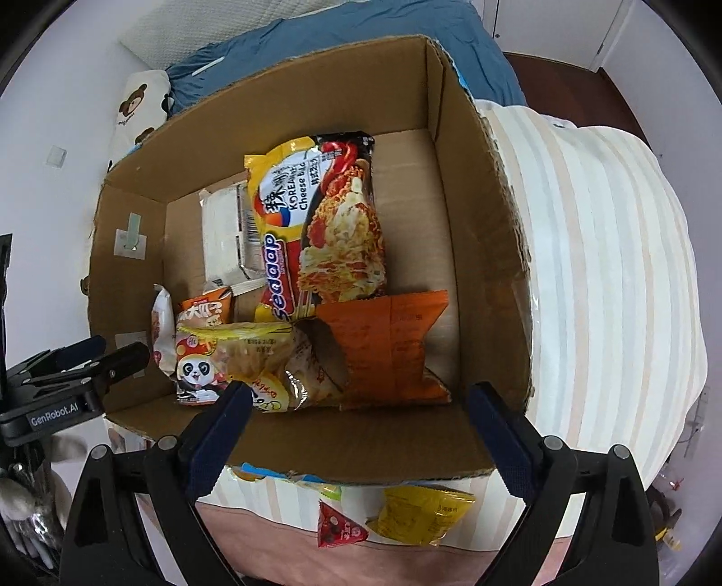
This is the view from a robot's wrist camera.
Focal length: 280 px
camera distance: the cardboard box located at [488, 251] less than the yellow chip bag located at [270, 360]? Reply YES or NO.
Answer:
YES
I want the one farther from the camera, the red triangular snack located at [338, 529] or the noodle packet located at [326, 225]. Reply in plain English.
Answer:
Of the two, the red triangular snack located at [338, 529] and the noodle packet located at [326, 225], the farther is the red triangular snack.
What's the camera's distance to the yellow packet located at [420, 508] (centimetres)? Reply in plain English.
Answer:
Measured from the camera, the yellow packet located at [420, 508] is 21.3 centimetres away.
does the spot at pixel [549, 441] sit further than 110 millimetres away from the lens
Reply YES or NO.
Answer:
NO
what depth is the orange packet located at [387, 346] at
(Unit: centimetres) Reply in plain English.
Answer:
The distance from the camera to the orange packet located at [387, 346] is 18.9 centimetres.
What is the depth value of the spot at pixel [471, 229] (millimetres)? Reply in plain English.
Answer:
The z-distance from the camera to the spot at pixel [471, 229] is 168 millimetres.
